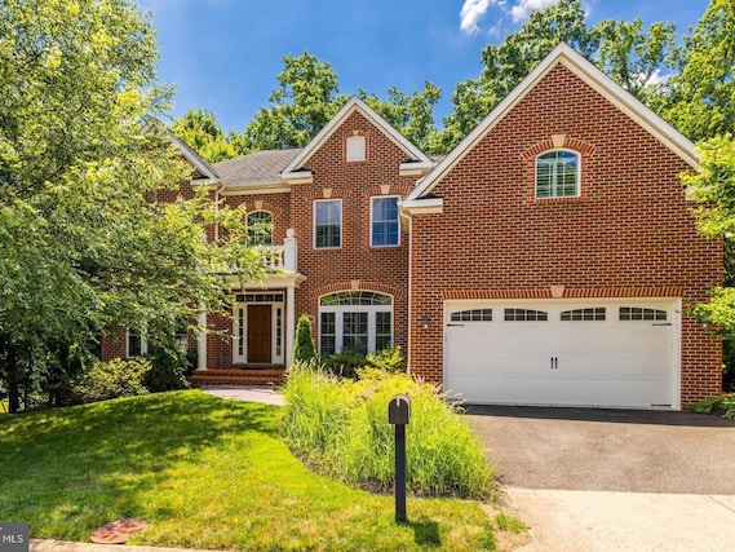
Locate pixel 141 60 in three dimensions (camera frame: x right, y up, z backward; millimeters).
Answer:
(-5239, 4994, -9743)

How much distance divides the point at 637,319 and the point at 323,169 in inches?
402

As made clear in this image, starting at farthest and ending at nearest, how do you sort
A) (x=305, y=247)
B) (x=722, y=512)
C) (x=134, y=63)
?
(x=305, y=247) > (x=134, y=63) > (x=722, y=512)

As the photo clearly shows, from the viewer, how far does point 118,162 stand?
24.3 feet

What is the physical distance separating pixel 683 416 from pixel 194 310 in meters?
10.7

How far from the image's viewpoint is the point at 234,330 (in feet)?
50.3

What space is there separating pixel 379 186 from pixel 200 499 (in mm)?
11431

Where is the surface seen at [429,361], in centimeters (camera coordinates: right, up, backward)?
(151, -208, -1053)

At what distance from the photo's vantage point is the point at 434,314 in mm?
10580

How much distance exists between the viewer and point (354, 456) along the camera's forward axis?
5.43 meters

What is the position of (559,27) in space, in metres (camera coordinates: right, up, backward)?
(12.56, 16.22, -28.50)

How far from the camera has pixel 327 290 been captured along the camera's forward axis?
14.5 metres

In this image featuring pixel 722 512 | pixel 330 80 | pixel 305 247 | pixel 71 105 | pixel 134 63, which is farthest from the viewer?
pixel 330 80

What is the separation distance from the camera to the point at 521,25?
2890 cm

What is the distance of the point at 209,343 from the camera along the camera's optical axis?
14.9 m

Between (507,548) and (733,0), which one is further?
(733,0)

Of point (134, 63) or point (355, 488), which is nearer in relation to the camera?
point (355, 488)

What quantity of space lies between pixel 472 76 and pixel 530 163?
2244 cm

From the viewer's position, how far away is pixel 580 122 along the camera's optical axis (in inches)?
408

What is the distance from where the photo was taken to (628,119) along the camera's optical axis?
10158 mm

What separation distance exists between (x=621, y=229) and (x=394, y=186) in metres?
6.87

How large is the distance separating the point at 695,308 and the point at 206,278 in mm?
10370
